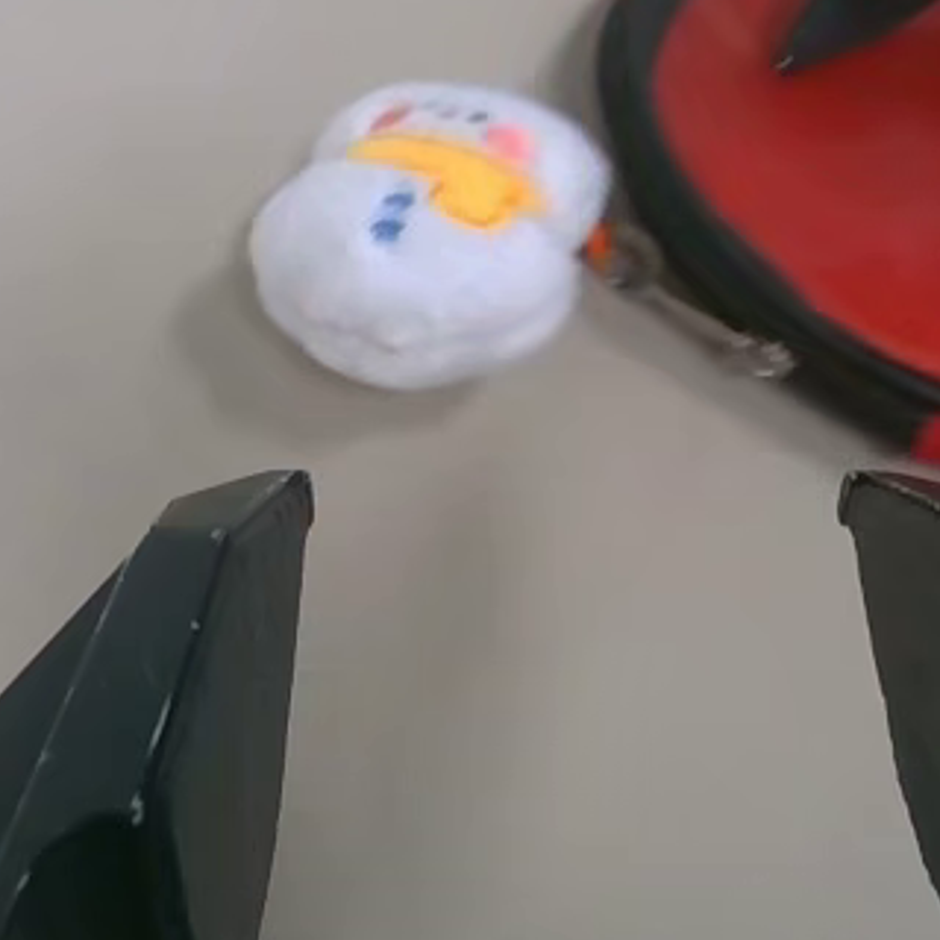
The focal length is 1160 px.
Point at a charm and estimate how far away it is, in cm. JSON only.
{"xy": [433, 239], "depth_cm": 18.6}
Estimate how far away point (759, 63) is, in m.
0.24
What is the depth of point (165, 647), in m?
0.07
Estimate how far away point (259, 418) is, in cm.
20.5
